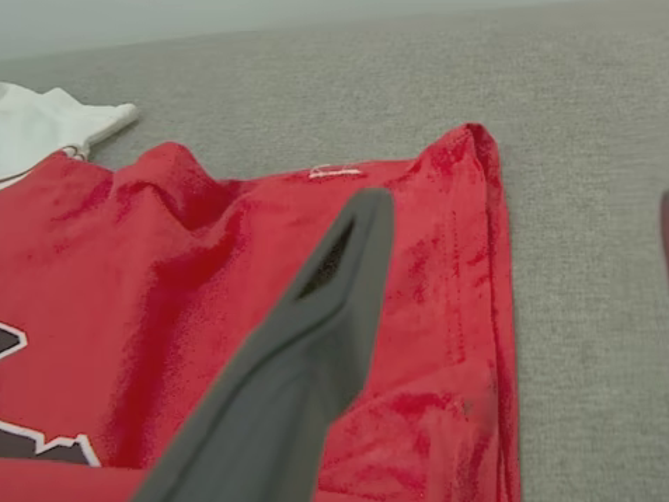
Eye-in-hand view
### depth of the spot at 654,0
Use mm.
Approximately 393 mm.

### Is the spot at 108,213 further away from the camera than the spot at 502,311? Return a boolean.
True

### Is the spot at 491,432 at a shallower depth than the spot at 209,487? Return a boolean.
False

### Depth to the spot at 422,187, please. Use mm.
Roughly 306 mm from the viewpoint.

### Tell me the distance from the camera to the spot at 157,382. Use mm.
It's 280 mm away.

